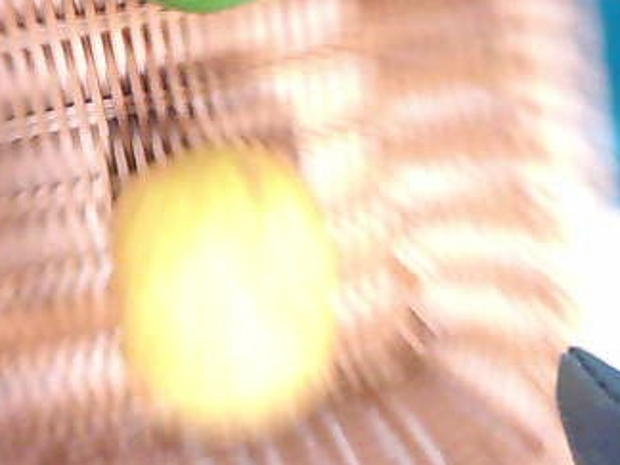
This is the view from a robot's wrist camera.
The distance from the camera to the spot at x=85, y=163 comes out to 25.5 centimeters.
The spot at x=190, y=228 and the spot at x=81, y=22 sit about 7.9 centimeters from each other.
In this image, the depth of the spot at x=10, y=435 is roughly 26.0 centimeters.
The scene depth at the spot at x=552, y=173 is 21.1 centimeters.
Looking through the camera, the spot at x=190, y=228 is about 21.5 centimeters away.
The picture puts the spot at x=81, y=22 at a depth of 24.9 centimeters.
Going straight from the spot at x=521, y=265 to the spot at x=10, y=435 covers 15.6 centimeters.
